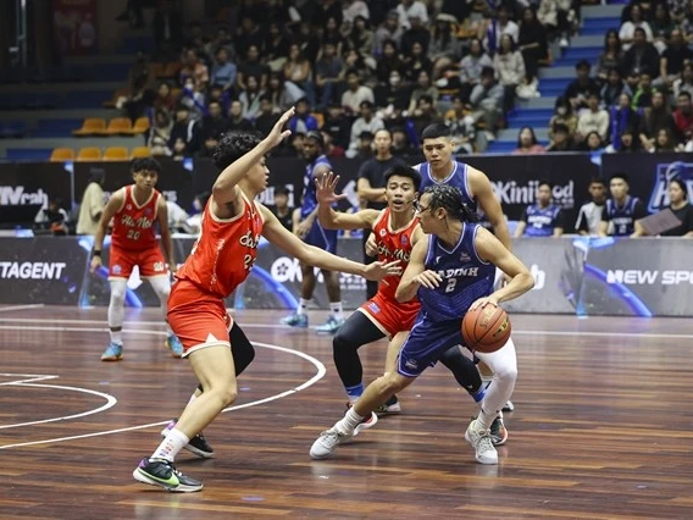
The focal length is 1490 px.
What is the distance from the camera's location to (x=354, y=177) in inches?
848

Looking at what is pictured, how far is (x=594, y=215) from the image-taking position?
19575 millimetres

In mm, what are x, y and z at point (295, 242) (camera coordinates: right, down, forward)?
(-288, -101, 8453)

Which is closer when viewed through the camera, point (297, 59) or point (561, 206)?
point (561, 206)

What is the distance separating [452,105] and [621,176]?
551 cm

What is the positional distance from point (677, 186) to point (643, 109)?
367cm

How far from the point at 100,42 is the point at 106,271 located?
44.3ft

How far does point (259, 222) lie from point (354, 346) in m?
1.77

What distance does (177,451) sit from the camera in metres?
7.68

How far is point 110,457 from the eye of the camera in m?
8.77

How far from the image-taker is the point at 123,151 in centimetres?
2714

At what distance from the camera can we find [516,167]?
68.9ft

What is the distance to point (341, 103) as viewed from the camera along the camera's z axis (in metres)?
25.0

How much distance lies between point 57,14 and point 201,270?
26.5m

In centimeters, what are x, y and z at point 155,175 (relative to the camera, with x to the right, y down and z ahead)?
(-182, -81, 1420)

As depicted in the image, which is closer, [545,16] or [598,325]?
[598,325]

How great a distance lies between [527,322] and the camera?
58.2ft

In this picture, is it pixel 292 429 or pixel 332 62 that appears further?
pixel 332 62

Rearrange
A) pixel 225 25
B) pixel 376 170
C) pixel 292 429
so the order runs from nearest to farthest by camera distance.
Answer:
1. pixel 292 429
2. pixel 376 170
3. pixel 225 25

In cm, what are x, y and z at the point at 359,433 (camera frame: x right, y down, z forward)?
(8, 114, 972)

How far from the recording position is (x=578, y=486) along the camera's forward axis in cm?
776

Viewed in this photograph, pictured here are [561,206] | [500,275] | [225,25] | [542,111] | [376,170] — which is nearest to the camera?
[500,275]

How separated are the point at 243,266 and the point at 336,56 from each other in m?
18.6
